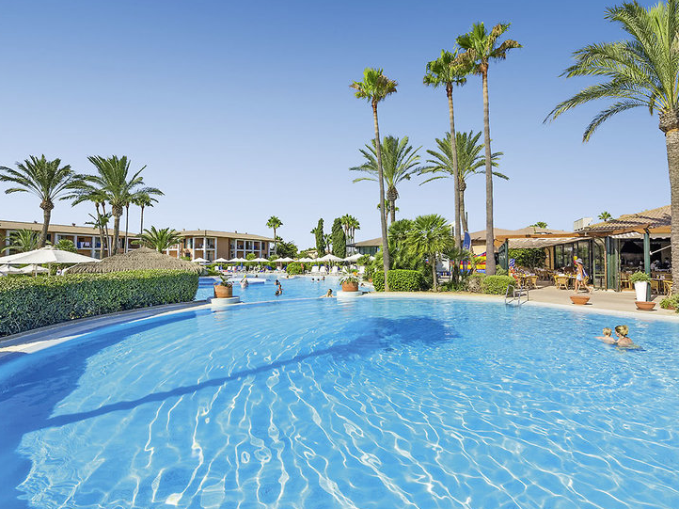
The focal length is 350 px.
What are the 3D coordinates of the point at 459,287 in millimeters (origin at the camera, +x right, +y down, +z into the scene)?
(7483, 2054, 21640)

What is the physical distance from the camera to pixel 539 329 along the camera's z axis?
11455mm

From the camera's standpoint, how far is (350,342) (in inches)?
410

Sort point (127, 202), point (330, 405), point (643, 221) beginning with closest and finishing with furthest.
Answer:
1. point (330, 405)
2. point (643, 221)
3. point (127, 202)

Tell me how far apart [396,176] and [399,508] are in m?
29.1

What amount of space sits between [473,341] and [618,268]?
596 inches

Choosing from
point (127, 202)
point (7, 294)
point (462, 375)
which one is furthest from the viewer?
point (127, 202)

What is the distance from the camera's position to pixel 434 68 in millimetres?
22590

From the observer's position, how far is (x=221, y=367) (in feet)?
26.6

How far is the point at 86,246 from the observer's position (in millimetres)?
68000

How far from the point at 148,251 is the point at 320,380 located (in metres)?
18.9

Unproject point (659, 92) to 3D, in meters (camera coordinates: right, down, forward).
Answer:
(13.25, -6.68, 14.18)

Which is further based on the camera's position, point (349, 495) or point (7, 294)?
point (7, 294)

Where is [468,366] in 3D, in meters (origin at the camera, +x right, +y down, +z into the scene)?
(2.97, 2.56, 7.95)

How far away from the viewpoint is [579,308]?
14.3 meters

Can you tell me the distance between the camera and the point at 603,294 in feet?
59.4

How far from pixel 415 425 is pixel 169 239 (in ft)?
177

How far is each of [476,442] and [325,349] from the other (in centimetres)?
544

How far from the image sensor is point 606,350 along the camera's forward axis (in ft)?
29.3

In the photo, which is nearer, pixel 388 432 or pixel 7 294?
pixel 388 432

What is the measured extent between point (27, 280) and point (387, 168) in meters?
25.5

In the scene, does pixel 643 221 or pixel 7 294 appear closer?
pixel 7 294

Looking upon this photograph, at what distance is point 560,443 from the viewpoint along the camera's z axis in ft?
15.3
